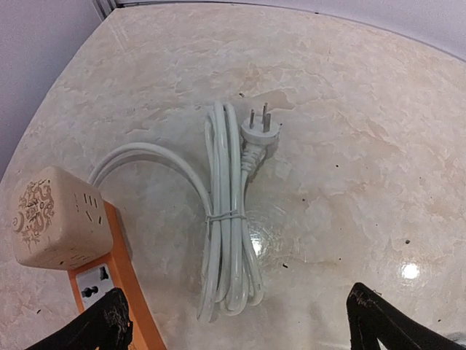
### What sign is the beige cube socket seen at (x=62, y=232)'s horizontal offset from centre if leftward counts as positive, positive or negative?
positive

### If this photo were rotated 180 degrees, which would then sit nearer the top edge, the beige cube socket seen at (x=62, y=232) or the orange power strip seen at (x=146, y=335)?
the orange power strip

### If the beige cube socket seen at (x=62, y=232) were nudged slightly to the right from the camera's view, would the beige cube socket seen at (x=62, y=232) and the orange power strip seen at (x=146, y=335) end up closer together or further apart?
closer together

